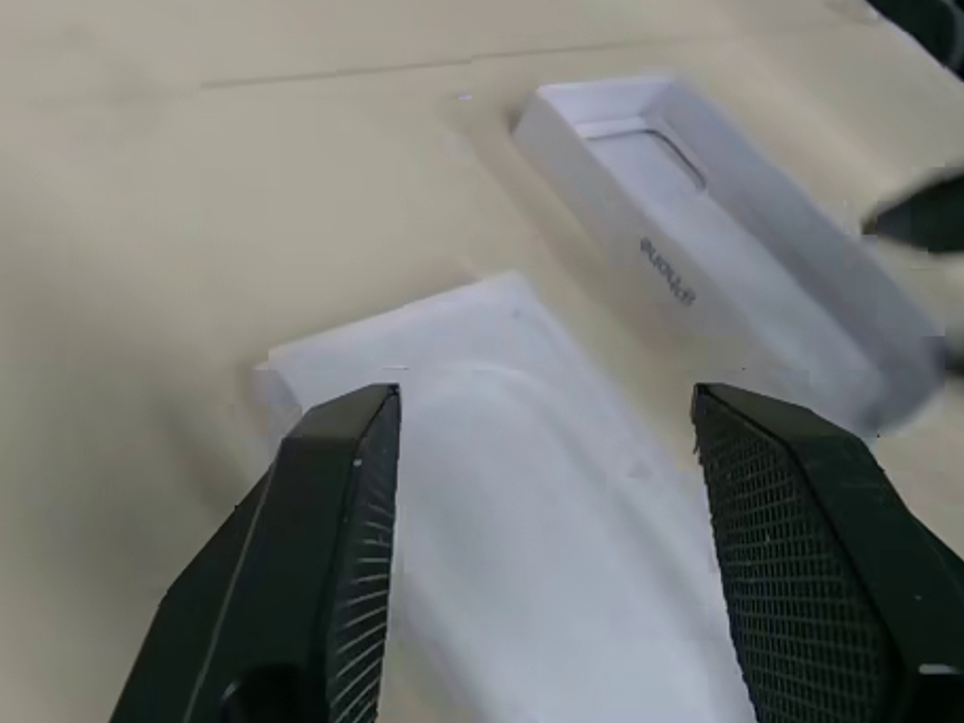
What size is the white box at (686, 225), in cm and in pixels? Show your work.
True size ≈ 18.1 cm
Edge pixels: (542, 90), (898, 424)
Apparent size = √((898 - 542)² + (424 - 90)²) = 488 px
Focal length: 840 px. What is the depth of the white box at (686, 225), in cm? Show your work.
Distance = focal length · true size / apparent size = 840 · 18.1 / 488 = 31.2 cm
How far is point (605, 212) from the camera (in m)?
0.313
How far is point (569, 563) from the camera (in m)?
0.215
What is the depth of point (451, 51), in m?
0.350
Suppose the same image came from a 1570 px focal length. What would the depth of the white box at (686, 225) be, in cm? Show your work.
Distance = focal length · true size / apparent size = 1570 · 18.1 / 488 = 58.2 cm
